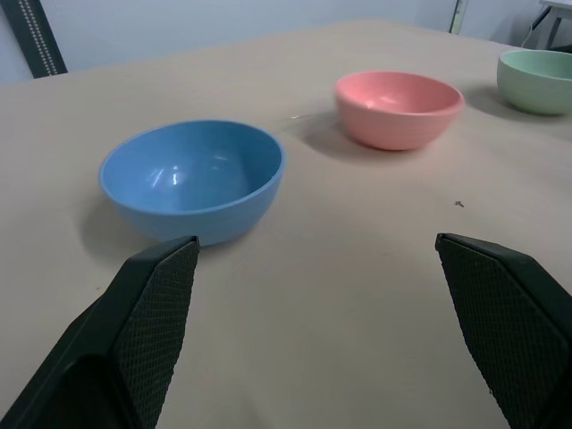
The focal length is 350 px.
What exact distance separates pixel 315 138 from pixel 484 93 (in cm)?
27.2

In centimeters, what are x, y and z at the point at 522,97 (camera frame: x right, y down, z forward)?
(28.9, -14.5, 42.5)

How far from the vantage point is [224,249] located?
10.00 inches

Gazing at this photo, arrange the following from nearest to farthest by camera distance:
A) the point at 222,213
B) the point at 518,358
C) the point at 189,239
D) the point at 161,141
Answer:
1. the point at 518,358
2. the point at 189,239
3. the point at 222,213
4. the point at 161,141

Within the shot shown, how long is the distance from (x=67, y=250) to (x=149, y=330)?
0.230 meters

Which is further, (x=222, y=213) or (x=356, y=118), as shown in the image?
(x=356, y=118)

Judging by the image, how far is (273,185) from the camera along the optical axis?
230mm

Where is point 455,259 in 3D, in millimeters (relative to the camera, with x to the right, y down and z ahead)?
(45, 12, 93)

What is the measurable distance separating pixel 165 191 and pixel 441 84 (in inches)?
12.00

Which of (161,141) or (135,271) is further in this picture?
(161,141)

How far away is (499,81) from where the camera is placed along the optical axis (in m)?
0.448

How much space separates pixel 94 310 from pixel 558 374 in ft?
0.267

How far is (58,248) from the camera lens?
256 mm

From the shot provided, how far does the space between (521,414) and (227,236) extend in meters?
0.186

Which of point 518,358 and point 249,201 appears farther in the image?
point 249,201

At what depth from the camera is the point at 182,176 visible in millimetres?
298

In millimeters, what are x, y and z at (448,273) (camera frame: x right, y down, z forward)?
(46, 16, 98)

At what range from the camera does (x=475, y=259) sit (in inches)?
3.29

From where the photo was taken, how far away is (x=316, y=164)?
1.122 ft

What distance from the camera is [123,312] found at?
0.061 metres

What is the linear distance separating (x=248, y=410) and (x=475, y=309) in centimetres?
12.8

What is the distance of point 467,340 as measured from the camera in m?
0.087

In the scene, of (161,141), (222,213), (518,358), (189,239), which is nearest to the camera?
(518,358)
